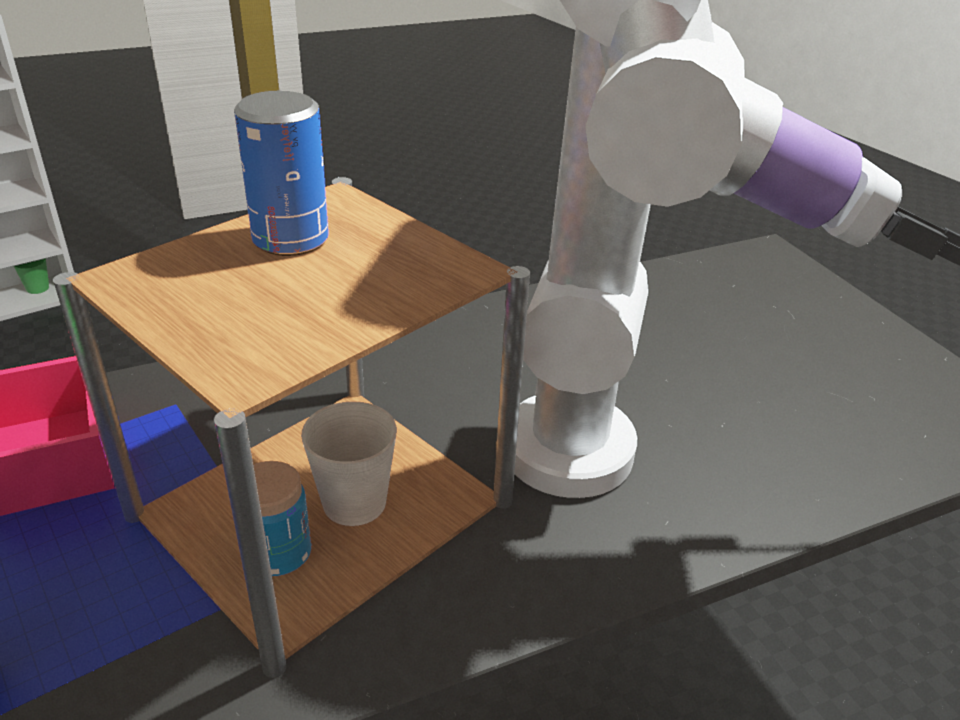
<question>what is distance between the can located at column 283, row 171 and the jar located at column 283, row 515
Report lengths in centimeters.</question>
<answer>29.2</answer>
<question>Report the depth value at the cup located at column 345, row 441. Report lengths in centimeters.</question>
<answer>86.4</answer>
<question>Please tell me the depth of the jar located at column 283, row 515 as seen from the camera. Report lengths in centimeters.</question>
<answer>74.7</answer>
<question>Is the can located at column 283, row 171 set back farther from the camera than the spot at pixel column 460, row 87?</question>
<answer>no</answer>
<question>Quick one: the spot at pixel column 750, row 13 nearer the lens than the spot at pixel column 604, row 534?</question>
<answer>no</answer>
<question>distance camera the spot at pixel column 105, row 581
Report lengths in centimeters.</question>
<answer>78.5</answer>
